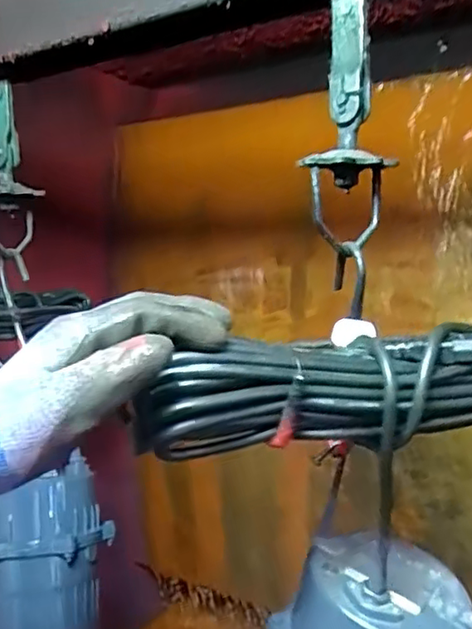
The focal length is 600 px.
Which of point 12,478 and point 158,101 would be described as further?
point 158,101

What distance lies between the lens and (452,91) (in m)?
1.14

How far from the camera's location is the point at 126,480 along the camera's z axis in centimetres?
153.9

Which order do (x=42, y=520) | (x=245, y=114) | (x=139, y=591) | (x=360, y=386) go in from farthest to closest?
(x=139, y=591), (x=245, y=114), (x=42, y=520), (x=360, y=386)

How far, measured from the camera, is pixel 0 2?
1.965ft

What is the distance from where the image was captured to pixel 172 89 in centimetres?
154.9

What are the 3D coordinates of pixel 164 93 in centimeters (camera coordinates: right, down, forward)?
(-18.5, -57.4, 155.4)

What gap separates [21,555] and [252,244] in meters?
0.82

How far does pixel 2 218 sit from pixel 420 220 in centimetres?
82.1

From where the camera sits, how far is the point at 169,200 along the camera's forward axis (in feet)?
4.70

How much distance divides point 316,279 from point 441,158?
0.34 m

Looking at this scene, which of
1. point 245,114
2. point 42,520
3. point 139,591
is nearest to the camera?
point 42,520

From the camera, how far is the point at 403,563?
51.8cm

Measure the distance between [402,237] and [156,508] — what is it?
92.2 cm

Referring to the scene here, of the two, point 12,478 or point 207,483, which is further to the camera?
point 207,483

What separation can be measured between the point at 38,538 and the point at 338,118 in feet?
1.75

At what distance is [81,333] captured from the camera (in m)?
0.33

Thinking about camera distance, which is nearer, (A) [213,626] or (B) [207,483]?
(B) [207,483]

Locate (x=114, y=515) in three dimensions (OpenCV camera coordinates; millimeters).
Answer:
(-316, 524, 1566)

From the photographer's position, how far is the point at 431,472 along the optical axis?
3.936 ft

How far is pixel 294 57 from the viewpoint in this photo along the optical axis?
4.488 feet

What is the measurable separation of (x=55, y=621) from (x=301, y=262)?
2.712ft

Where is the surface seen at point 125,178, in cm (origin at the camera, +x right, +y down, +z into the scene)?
(-25.4, -31.4, 138.2)
